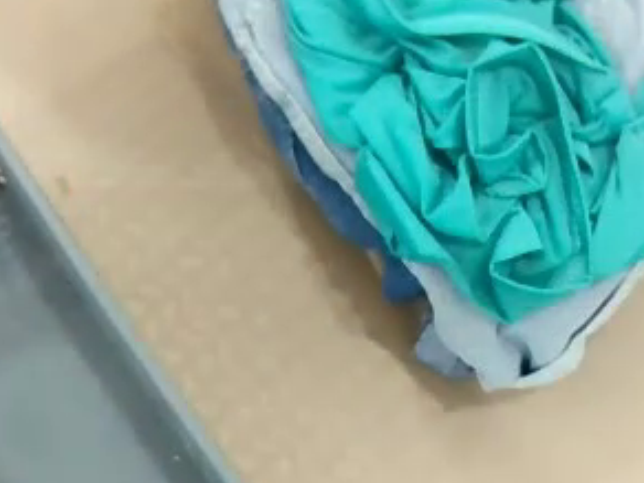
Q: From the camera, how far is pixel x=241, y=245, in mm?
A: Somewhere near 449 millimetres.
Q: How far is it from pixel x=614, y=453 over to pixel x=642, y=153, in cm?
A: approx 17.5 centimetres
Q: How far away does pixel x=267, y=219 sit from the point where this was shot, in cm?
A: Maybe 45.5 centimetres.
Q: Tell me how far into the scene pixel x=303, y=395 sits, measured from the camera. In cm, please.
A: About 42.4 centimetres from the camera.
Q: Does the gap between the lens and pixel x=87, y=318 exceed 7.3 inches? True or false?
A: true
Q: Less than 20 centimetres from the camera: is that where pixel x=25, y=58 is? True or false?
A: false
